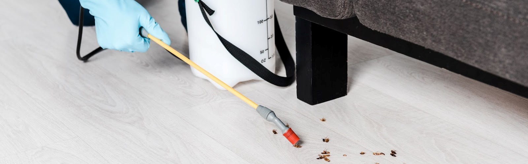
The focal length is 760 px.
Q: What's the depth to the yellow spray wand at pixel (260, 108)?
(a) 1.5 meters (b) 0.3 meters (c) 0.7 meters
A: a
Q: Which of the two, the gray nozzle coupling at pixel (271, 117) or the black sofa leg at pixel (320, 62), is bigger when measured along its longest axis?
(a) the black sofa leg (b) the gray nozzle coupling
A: a
